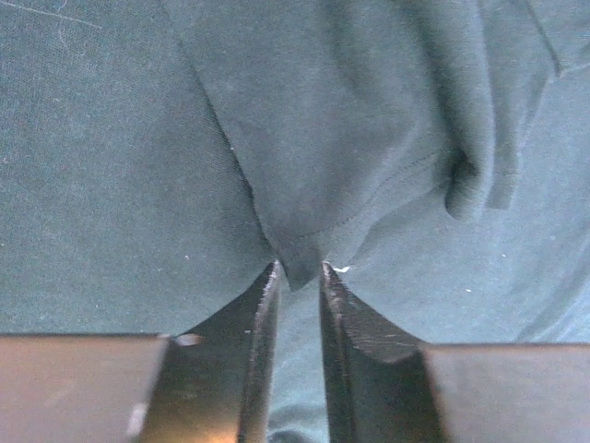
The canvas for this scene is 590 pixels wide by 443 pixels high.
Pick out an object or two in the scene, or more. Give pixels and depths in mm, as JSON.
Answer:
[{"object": "black shirt", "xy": [369, 111], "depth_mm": 141}]

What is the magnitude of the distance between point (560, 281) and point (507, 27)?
20.4cm

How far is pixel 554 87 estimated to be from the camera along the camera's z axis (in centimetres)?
17.6

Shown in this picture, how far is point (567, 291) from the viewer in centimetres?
28.0

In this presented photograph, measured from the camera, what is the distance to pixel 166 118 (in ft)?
0.375

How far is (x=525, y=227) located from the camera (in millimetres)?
220

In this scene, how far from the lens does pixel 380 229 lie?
17.2cm

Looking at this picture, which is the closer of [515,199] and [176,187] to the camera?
[176,187]

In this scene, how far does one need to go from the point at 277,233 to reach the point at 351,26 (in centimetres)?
8.1

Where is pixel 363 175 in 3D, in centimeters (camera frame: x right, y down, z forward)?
(2.6, -2.0, 14.9)

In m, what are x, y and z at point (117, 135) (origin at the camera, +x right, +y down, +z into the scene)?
(-0.057, -0.028, 0.111)

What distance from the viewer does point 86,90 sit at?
0.103m

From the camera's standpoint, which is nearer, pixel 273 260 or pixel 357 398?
pixel 357 398

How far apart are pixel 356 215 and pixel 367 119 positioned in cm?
4.0

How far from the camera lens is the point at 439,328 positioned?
0.232 metres

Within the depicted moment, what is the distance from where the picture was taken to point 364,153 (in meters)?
0.145

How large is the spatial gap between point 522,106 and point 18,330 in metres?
0.230

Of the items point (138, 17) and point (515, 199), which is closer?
point (138, 17)
